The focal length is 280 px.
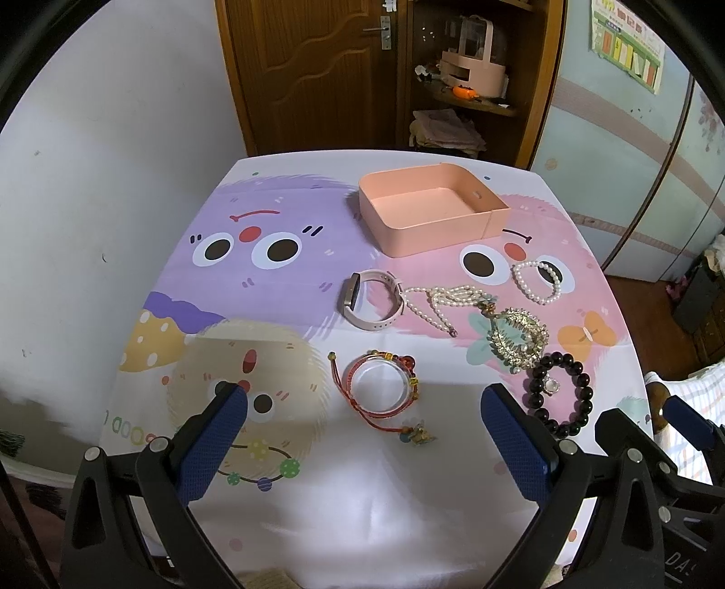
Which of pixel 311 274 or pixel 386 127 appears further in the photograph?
pixel 386 127

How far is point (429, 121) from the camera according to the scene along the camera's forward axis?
103.2cm

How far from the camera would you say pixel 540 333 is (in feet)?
0.84

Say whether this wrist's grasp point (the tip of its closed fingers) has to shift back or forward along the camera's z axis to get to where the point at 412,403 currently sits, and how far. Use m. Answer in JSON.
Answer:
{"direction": "forward", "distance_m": 0.098}

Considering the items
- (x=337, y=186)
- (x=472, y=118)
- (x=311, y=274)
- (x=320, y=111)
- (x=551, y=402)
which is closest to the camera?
(x=551, y=402)

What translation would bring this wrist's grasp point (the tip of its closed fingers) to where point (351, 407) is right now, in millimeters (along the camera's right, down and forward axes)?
(-7, 50, 97)

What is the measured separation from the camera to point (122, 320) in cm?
63.7

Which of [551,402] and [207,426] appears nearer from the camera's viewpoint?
[207,426]

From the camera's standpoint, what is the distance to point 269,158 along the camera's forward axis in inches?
19.47

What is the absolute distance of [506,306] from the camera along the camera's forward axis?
284 millimetres

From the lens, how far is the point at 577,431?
18.6 cm

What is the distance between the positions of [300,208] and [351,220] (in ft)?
0.28

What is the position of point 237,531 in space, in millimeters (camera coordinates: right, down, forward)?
(-103, 187, 160)

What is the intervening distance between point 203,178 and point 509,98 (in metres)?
1.28

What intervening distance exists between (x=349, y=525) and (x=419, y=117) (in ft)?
4.68

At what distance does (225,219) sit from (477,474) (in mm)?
457

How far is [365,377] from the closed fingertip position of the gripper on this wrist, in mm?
116

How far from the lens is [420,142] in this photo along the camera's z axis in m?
1.02

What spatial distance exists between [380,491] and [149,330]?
0.31 metres

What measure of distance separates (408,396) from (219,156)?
1398 millimetres

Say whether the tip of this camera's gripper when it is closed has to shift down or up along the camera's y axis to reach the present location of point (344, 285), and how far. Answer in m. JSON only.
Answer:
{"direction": "up", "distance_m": 0.059}

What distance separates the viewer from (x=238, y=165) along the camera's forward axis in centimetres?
49.0

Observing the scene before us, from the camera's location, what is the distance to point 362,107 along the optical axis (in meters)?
1.18

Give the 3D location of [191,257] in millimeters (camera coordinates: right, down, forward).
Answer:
(-240, -72, 342)

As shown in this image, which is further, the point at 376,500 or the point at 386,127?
the point at 386,127

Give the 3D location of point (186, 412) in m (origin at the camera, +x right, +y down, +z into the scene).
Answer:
(-0.169, 0.102, 0.221)

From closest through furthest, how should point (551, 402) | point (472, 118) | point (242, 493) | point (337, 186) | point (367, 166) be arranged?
1. point (242, 493)
2. point (551, 402)
3. point (337, 186)
4. point (367, 166)
5. point (472, 118)
